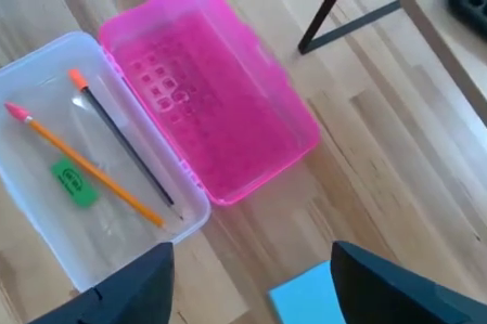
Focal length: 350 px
If this photo were cut into a left photo and a right photo, which one, left or right, would the box at (x=115, y=222) mostly be missing from?
Right.
If the image gets a direction arrow showing which way the gripper must move to reach the light-blue square, does it point right or left?
Right.
